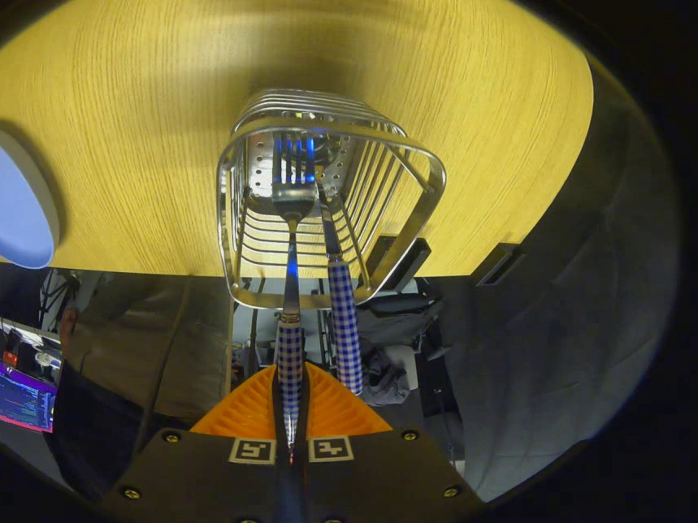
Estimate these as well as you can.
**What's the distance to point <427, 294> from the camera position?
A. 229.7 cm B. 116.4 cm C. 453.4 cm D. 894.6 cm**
B.

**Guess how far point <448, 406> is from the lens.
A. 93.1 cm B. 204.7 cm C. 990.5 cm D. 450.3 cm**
A.

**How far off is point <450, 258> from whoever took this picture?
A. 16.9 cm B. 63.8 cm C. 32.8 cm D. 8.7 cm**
C.

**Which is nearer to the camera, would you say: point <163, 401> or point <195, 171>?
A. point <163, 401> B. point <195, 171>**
B.

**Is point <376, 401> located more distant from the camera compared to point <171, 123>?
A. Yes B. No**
A.

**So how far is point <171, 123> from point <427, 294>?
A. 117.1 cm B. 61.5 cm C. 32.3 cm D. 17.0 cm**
A.

